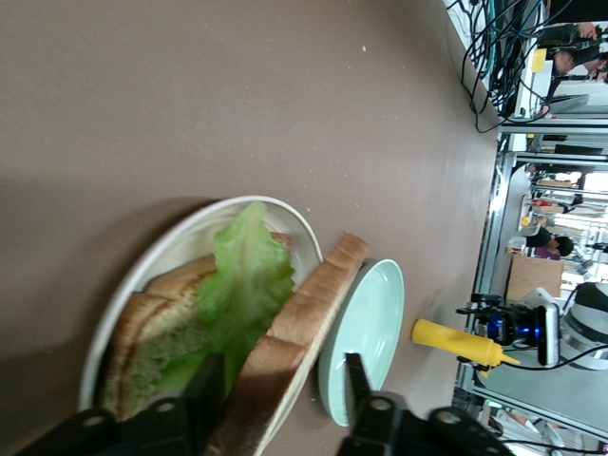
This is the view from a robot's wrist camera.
The fingertips lie closer to one of the lettuce at x=239, y=301 and the blue plate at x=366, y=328: the lettuce.
